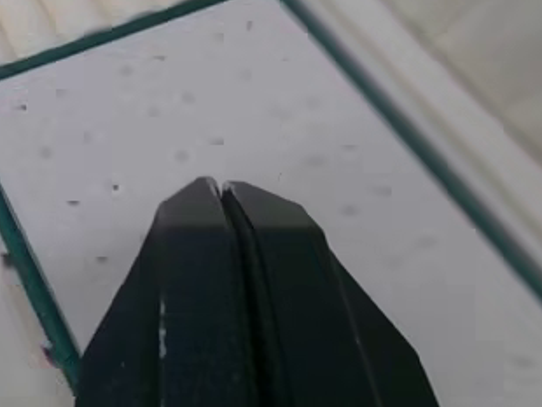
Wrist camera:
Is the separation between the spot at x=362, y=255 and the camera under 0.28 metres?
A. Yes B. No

A.

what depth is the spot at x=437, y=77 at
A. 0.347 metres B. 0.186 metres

B.

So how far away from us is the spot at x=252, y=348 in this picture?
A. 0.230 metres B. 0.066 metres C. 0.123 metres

B.

